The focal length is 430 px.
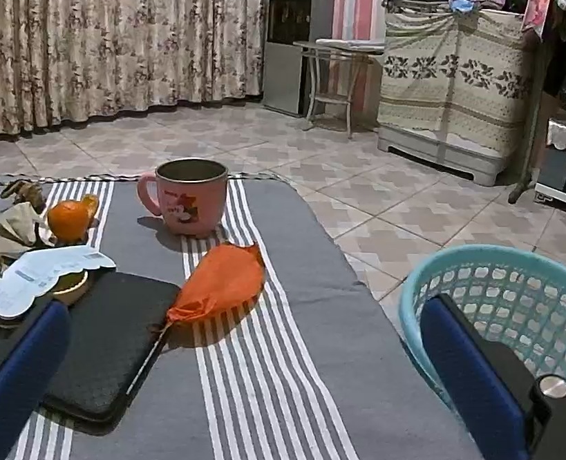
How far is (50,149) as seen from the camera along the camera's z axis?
2.00m

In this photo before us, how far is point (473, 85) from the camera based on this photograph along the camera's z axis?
184.5cm

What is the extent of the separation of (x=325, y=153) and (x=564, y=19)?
1443 millimetres

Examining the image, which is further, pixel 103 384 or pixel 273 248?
pixel 273 248

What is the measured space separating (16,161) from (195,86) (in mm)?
1426

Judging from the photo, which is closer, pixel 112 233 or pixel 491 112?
pixel 112 233

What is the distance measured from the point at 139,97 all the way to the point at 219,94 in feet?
2.02

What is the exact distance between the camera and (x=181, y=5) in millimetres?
2478

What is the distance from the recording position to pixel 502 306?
1.490 feet

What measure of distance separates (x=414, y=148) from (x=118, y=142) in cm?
161.4

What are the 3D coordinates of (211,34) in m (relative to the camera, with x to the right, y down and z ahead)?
(-0.483, -1.349, 2.708)

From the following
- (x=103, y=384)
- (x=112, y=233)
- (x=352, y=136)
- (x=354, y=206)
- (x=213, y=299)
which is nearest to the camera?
(x=103, y=384)

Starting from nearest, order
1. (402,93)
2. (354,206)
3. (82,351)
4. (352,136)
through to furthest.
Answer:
(82,351)
(354,206)
(402,93)
(352,136)

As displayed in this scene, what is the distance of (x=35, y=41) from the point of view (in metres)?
1.91

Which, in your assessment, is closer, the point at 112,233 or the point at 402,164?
the point at 112,233

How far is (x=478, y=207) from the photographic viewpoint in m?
1.75

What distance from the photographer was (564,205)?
1.84 metres

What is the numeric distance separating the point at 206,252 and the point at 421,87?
194.5cm

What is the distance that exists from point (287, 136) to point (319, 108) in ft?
1.84

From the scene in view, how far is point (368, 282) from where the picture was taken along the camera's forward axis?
1.24m

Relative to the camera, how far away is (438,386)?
0.28m

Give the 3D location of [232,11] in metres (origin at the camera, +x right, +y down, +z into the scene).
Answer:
(-0.340, -1.542, 2.721)

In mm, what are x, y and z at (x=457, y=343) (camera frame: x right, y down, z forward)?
(41, 28, 93)
